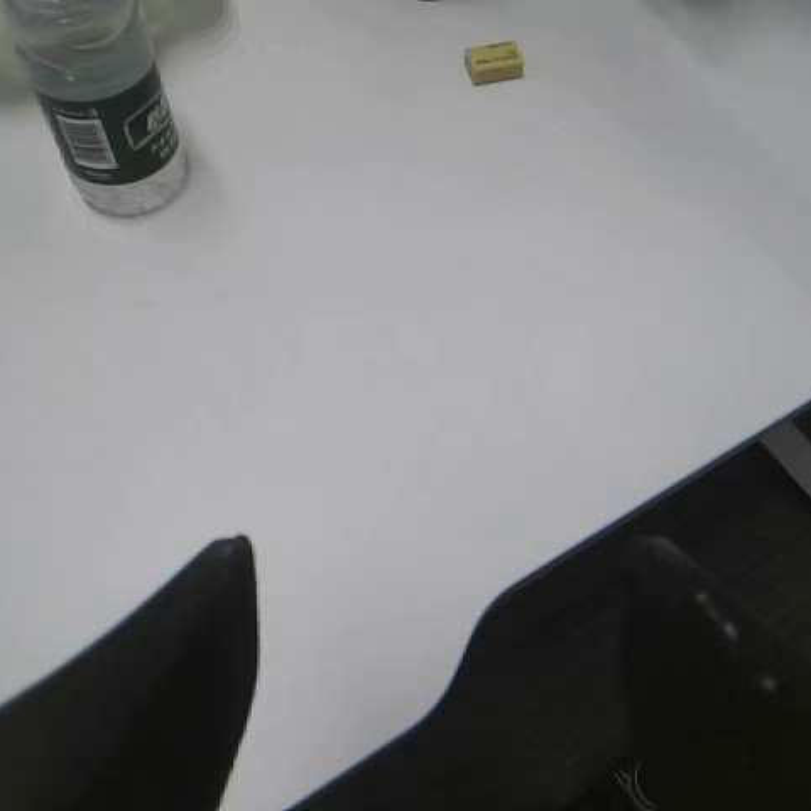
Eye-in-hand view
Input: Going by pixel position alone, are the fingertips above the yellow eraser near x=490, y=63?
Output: No.
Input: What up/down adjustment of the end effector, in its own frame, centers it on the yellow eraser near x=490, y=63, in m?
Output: Up: 0.070m.
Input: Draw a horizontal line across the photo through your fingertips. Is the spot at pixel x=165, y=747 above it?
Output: No.
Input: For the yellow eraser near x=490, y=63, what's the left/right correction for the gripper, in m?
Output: Right: 0.038m.
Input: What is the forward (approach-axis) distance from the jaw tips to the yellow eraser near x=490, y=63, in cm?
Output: 42.9cm.
